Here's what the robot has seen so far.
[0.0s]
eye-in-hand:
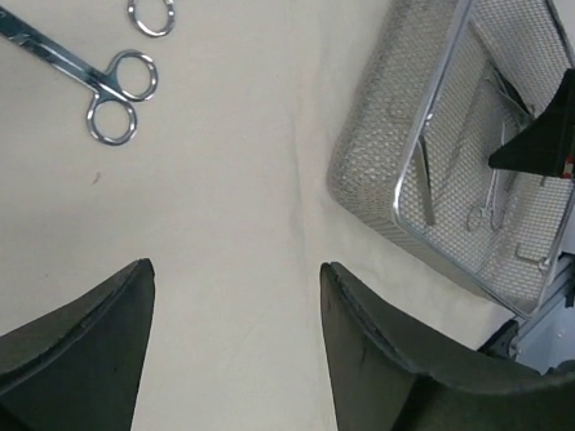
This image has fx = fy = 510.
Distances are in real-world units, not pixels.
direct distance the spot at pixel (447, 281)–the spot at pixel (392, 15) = 29 cm
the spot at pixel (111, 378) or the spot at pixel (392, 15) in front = The spot at pixel (111, 378)
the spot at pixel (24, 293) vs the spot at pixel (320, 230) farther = The spot at pixel (320, 230)
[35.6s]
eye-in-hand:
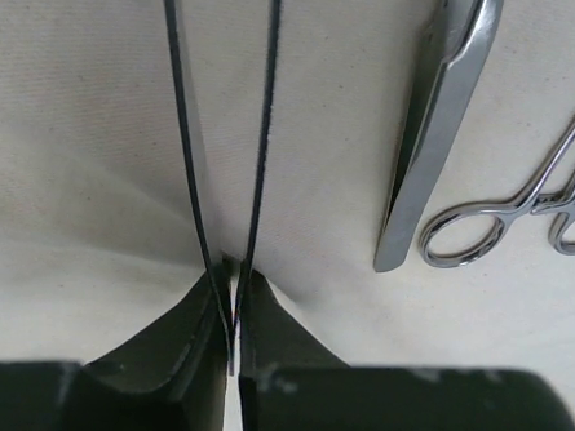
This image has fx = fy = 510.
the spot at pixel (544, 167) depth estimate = 13 cm
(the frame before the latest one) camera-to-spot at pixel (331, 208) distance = 40 cm
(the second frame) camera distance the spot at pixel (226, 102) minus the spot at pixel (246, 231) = -3 cm
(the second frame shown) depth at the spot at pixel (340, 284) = 16 cm
